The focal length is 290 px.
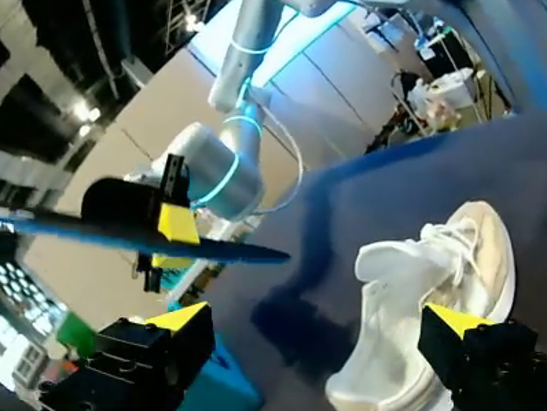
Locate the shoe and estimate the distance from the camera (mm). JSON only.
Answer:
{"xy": [396, 334], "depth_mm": 246}

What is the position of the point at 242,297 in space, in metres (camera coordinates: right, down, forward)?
(-0.088, 0.246, 0.753)

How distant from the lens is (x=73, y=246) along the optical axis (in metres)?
2.07

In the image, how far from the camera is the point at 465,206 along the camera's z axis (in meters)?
0.29

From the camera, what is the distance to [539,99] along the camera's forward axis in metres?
0.50

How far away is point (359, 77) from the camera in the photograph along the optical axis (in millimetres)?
2599

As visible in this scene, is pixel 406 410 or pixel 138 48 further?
pixel 138 48

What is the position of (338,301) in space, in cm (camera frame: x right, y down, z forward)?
(10.4, 16.0, 45.4)

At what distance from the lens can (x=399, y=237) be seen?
44.9cm

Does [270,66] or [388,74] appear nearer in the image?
[270,66]

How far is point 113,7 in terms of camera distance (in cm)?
422.8

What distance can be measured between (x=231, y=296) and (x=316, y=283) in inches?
14.12

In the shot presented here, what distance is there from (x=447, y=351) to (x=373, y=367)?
0.19 m

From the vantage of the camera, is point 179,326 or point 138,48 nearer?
point 179,326

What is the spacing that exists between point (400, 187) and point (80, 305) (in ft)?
8.94

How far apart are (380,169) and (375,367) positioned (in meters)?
0.54

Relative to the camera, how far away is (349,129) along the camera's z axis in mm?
2579

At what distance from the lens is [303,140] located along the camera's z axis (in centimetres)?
239.7
